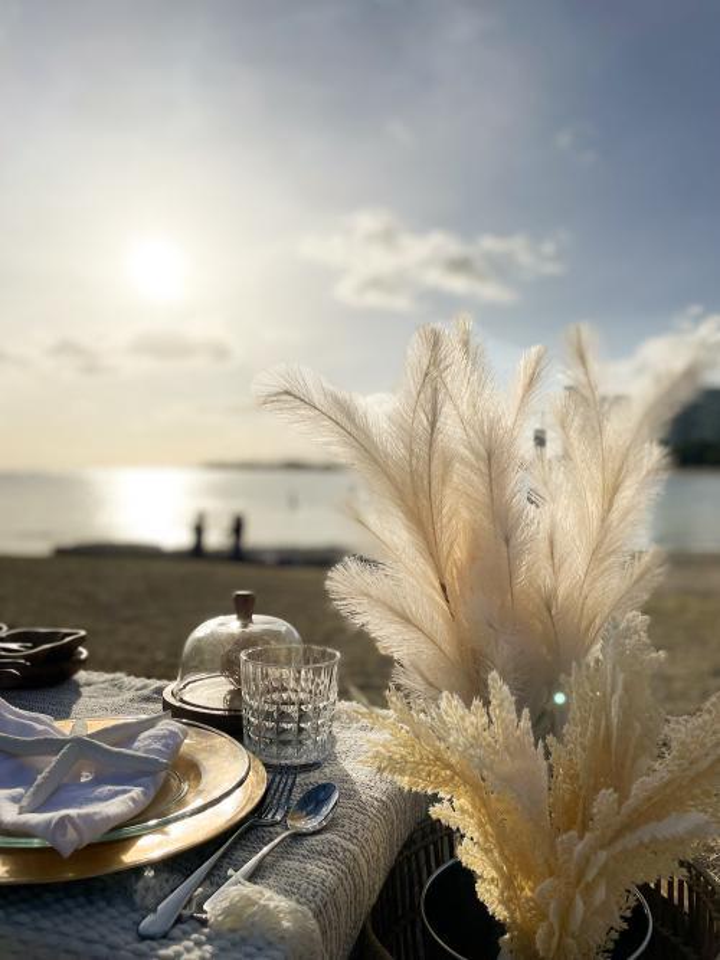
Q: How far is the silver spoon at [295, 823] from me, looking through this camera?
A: 87.6cm.
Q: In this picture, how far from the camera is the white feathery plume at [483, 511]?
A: 96.3cm.
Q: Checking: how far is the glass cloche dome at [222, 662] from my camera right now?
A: 116.5cm.
